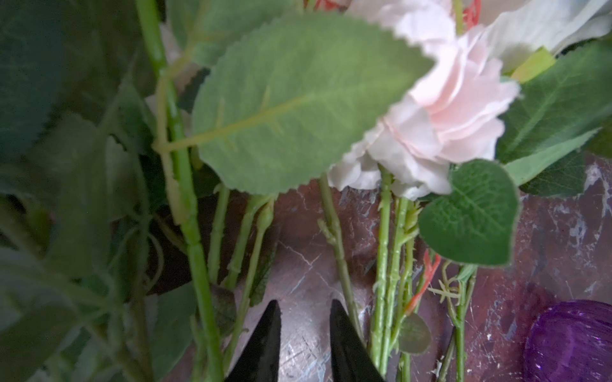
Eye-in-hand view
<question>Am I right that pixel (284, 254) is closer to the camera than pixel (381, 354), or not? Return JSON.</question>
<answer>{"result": false}</answer>
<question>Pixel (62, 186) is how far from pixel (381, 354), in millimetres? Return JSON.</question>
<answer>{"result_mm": 133}</answer>
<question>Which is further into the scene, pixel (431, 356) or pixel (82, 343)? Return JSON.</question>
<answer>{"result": "pixel (431, 356)"}</answer>
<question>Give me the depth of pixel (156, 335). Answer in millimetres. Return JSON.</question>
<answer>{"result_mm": 90}</answer>
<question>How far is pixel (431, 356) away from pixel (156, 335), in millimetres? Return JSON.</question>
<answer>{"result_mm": 176}</answer>
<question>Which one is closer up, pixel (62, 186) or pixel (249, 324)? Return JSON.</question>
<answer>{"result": "pixel (62, 186)"}</answer>
